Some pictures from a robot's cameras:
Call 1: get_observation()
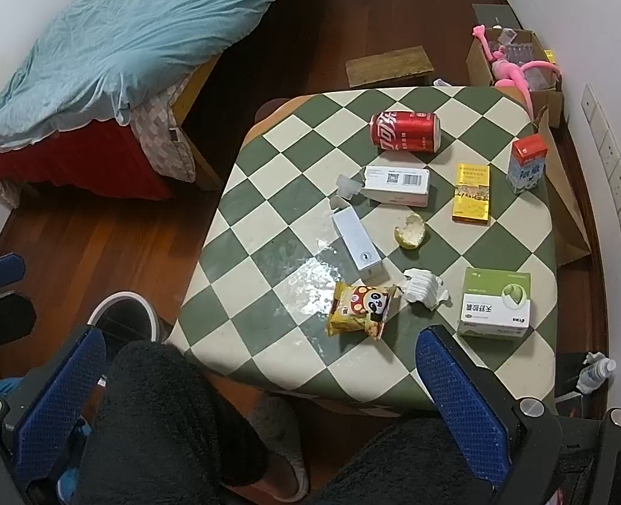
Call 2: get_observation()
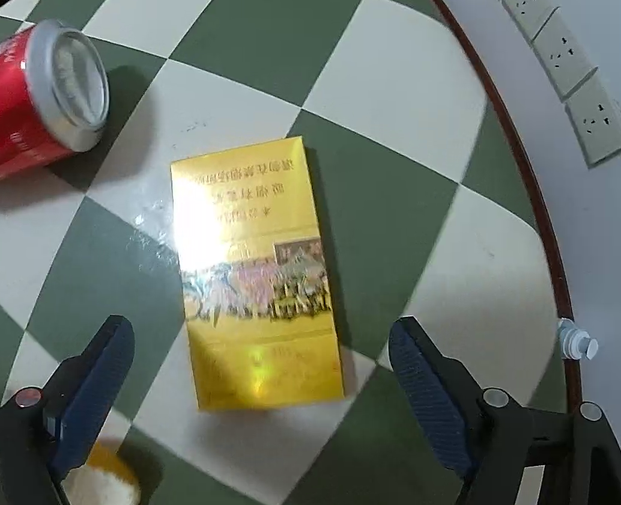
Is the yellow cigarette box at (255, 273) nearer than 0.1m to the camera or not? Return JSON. {"answer": false}
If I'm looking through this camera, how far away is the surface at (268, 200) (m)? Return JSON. {"answer_m": 0.138}
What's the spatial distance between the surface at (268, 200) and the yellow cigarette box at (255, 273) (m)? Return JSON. {"answer_m": 0.028}
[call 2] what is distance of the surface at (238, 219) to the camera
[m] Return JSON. {"answer_m": 0.137}
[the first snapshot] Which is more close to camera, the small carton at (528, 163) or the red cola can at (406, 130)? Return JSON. {"answer": "small carton"}
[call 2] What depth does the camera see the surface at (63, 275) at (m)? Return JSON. {"answer_m": 0.151}
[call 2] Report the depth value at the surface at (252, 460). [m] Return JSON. {"answer_m": 0.140}
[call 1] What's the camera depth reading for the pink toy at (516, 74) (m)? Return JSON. {"answer_m": 0.895}
